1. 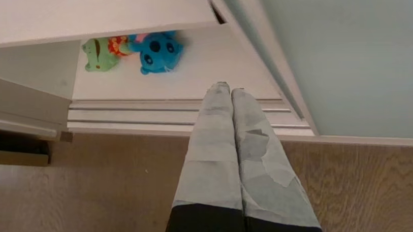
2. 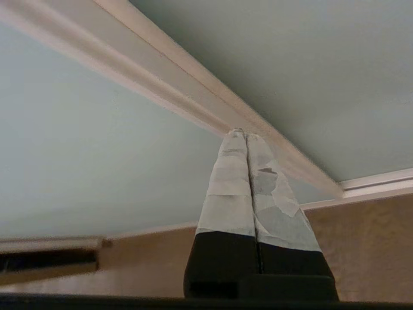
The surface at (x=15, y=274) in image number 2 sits 0.962 meters from the camera.
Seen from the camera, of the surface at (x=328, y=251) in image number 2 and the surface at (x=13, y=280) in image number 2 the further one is the surface at (x=13, y=280) in image number 2.
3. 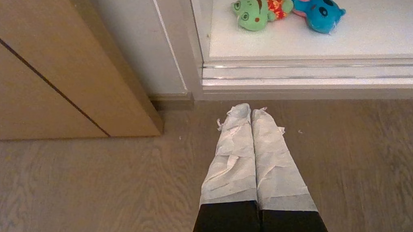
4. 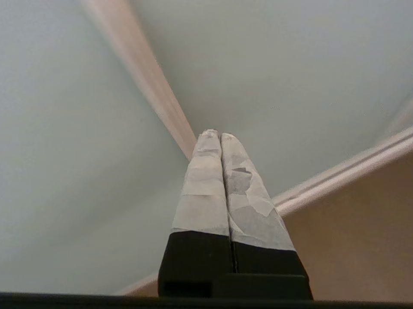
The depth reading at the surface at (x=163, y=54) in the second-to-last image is 0.646 meters.
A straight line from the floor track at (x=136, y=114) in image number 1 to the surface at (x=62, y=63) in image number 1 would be 0.304 meters long.
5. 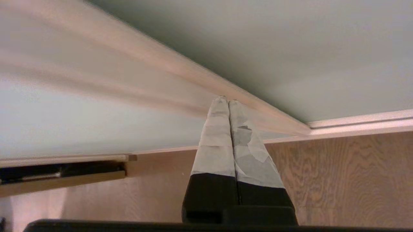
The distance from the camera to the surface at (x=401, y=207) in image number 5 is 0.608 meters.
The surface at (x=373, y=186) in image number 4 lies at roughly 0.996 meters from the camera.
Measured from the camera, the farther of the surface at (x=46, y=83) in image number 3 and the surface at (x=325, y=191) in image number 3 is the surface at (x=325, y=191) in image number 3.
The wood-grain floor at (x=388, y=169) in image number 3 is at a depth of 0.681 meters.
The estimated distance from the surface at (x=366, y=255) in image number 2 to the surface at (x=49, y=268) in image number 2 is 1.096 meters.
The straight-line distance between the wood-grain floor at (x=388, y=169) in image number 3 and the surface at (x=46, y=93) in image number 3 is 0.877 meters.
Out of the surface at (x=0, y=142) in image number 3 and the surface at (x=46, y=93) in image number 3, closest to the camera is the surface at (x=46, y=93) in image number 3.
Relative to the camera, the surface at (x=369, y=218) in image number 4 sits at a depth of 0.949 meters.
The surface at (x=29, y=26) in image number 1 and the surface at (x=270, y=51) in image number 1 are 0.455 meters apart.
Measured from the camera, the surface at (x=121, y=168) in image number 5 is 1.208 meters away.
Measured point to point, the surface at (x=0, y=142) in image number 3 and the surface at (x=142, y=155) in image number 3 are 0.480 meters apart.
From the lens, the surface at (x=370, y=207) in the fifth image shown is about 0.640 meters away.
